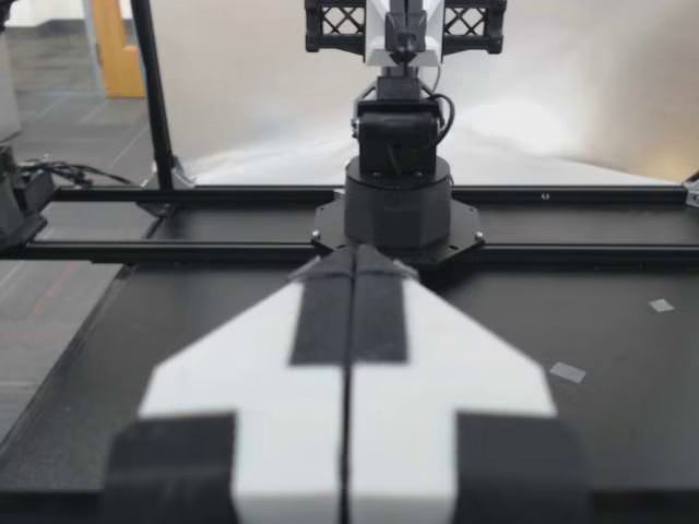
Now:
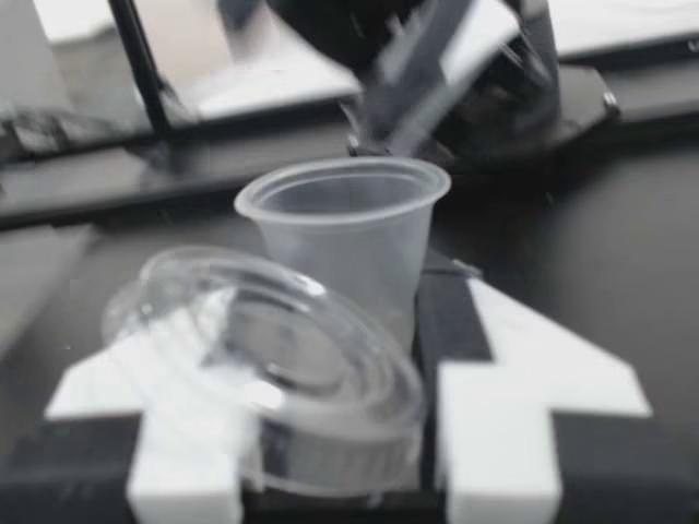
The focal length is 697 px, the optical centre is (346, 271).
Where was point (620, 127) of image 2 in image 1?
[485, 251]
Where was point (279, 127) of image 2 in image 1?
[257, 204]
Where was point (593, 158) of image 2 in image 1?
[466, 268]
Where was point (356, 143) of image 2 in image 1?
[316, 232]
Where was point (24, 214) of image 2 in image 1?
[68, 250]
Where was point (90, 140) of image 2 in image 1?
[110, 192]
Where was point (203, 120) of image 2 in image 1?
[198, 189]
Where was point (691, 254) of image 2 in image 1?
[506, 338]
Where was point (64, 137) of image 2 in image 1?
[89, 186]
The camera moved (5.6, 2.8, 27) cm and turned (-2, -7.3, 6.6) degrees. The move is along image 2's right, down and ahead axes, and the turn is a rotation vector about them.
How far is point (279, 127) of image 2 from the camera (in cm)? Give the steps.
Match in image 1: (257, 204)
Lens distortion: small
Corrected for the turn = (257, 204) rotated by (2, 7.3, -6.6) degrees = (337, 186)
Shift in y = 186 - 127 = 59 px
Pixels from centre = 186 - 271 = -85 px
Depth = (focal length * move down - pixels from centre * move ahead) / shift = (697 * 2.8 - (-85) * 27) / 59 = (1951.6 - (-2295)) / 59 = 4246.6 / 59 = 72.0 cm
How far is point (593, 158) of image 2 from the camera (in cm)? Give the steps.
Match in image 1: (466, 268)
Lens distortion: small
Corrected for the turn = (466, 268) rotated by (2, 7.3, -6.6) degrees = (557, 224)
Shift in y = 224 - 158 = 66 px
Pixels from centre = 224 - 271 = -47 px
Depth = (focal length * move down - pixels from centre * move ahead) / shift = (697 * 2.8 - (-47) * 27) / 66 = (1951.6 - (-1269)) / 66 = 3220.6 / 66 = 48.8 cm
